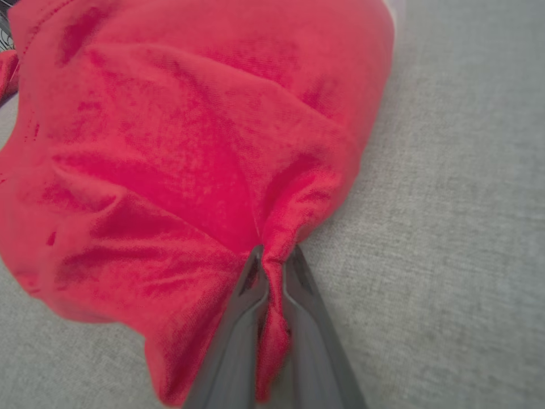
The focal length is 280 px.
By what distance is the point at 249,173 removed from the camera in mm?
93

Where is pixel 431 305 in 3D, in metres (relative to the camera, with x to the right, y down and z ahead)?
(0.044, 0.028, 0.076)

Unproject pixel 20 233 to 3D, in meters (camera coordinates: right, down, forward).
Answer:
(-0.091, 0.010, 0.098)

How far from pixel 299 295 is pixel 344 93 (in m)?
0.064

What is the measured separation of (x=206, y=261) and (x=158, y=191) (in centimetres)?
2.9

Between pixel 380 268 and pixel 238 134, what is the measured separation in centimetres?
6.1

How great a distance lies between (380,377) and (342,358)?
0.91 inches

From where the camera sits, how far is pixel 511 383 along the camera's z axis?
62mm

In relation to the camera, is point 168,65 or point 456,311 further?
point 168,65

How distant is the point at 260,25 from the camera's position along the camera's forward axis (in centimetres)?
9.8

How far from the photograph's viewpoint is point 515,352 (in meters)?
0.065

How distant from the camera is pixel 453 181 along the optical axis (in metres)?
0.092

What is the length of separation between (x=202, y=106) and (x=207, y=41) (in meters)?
0.025

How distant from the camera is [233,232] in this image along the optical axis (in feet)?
0.322

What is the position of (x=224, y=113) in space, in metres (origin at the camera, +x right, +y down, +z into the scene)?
(-0.016, -0.029, 0.094)

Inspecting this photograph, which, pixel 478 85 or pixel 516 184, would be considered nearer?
pixel 516 184

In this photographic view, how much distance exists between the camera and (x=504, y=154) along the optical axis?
0.300 feet

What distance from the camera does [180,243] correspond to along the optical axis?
3.73 inches

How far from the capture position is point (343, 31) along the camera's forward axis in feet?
0.306

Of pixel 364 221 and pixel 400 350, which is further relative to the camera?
pixel 364 221

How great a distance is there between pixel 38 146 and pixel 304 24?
111 millimetres
